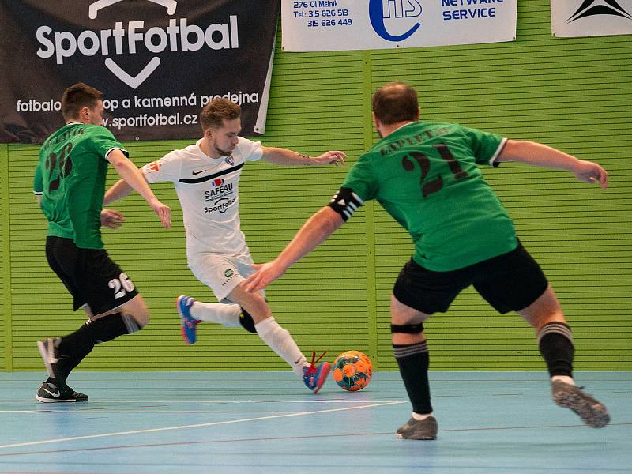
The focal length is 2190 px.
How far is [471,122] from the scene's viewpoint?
2036 centimetres

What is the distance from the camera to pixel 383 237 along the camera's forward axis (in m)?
20.8

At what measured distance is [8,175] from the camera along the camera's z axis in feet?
73.9

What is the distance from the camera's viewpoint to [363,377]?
16.4 metres

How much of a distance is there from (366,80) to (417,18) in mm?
815

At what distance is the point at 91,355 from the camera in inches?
880

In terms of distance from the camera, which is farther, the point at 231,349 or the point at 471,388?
the point at 231,349

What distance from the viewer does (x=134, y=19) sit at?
21.7 m

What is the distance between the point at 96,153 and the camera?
15.8m

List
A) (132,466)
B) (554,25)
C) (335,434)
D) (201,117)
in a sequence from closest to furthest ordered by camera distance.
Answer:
(132,466)
(335,434)
(201,117)
(554,25)

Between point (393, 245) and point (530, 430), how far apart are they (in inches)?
379

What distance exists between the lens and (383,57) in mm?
20734

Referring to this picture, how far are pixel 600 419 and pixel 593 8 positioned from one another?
1086cm

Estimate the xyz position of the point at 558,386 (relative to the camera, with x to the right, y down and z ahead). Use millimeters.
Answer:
(1039, 640, 9344)

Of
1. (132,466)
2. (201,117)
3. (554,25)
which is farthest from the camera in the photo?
(554,25)

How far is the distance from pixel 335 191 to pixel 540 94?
2261 mm

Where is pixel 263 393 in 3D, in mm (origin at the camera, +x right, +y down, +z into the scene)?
(-400, 1189, 16656)

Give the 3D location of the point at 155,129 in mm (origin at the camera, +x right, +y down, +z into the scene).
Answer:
(-1591, -1059, 21625)

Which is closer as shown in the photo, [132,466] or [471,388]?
[132,466]

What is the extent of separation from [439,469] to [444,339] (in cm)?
1193

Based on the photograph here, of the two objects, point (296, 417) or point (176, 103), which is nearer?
point (296, 417)

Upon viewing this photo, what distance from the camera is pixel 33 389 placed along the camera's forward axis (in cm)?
1827

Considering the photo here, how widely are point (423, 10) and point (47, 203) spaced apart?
5.46 metres
